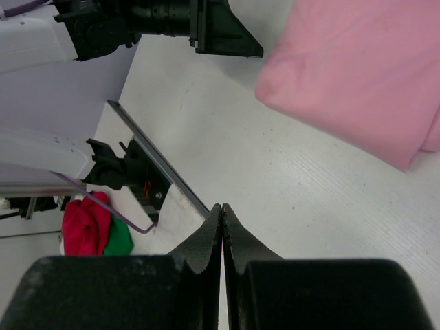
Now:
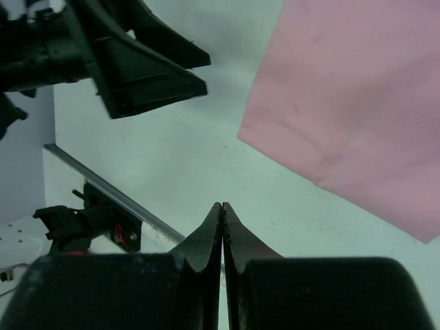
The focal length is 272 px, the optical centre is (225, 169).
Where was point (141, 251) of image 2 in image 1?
[160, 211]
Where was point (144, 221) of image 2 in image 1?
[173, 183]
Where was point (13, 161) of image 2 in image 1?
[79, 104]
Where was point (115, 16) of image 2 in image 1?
out of view
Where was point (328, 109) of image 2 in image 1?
[376, 108]
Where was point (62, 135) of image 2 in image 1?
[127, 94]
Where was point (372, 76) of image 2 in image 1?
[424, 84]
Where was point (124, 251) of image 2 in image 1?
[143, 210]
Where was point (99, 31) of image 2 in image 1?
out of view
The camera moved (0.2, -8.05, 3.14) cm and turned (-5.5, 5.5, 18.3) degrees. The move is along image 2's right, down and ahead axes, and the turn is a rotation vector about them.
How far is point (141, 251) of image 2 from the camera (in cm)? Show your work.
Match in image 1: (160, 211)
Lens distortion: small
With the camera's turn undone = (160, 211) rotated by (5.5, -5.5, -18.3) degrees = (146, 208)
Disparity in y = 208 - 251 = -43 px
Pixels from centre = 208 - 169 = 39 px
Depth = (focal length · move down - pixels from centre · move ahead) / disparity = (272 · (-8.05) - 39 · 3.14) / (-43) = (-2189.6 - 122.46) / (-43) = -2312.06 / (-43) = 53.8 cm
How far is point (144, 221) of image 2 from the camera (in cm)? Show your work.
Match in image 1: (173, 183)
Lens distortion: small
With the camera's turn undone = (173, 183) rotated by (5.5, -5.5, -18.3) degrees = (149, 177)
Disparity in y = 177 - 221 = -44 px
Pixels from centre = 177 - 169 = 8 px
Depth = (focal length · move down - pixels from centre · move ahead) / disparity = (272 · (-8.05) - 8 · 3.14) / (-44) = (-2189.6 - 25.12) / (-44) = -2214.72 / (-44) = 50.3 cm
